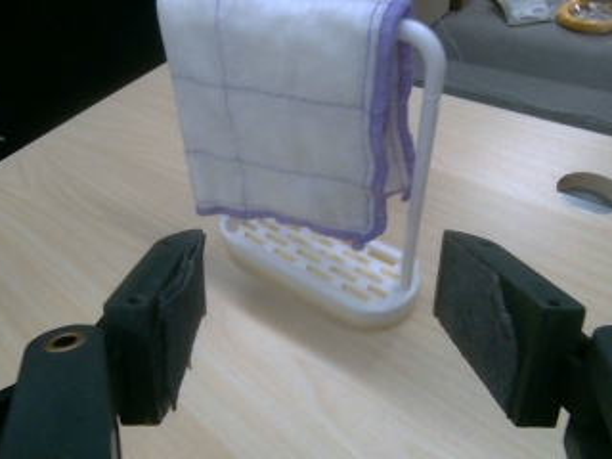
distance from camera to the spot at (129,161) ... 44.2 centimeters.
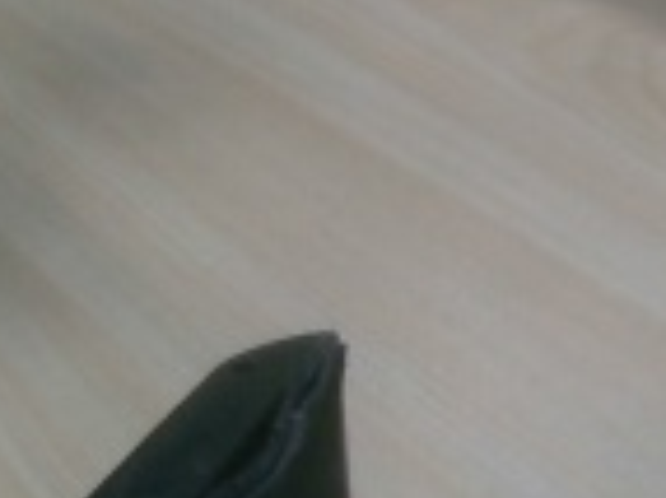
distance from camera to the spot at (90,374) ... 25.6 centimeters.
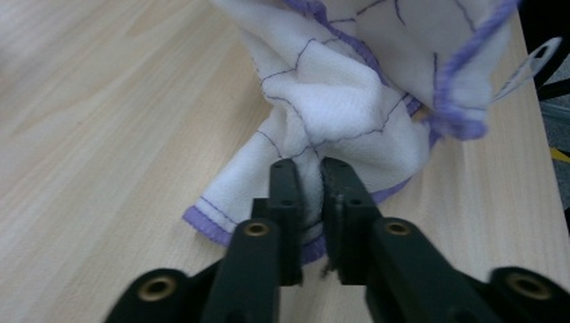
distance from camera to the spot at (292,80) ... 10.7 centimeters.
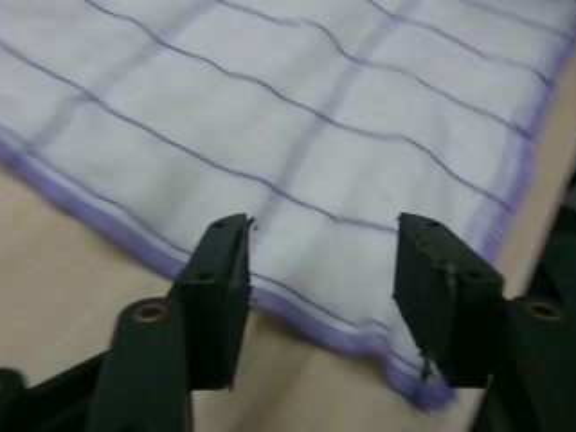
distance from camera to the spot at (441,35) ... 21.0 centimeters.
